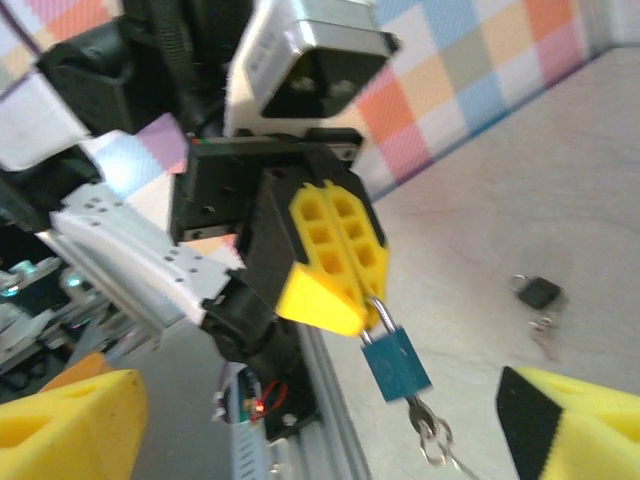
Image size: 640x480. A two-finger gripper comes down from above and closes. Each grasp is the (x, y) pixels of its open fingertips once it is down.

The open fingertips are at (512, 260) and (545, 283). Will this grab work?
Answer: No

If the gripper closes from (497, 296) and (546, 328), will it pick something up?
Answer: No

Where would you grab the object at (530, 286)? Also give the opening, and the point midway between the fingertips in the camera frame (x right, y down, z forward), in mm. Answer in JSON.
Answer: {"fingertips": [[519, 312], [559, 281]], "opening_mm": 53, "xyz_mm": [228, 57, 396]}

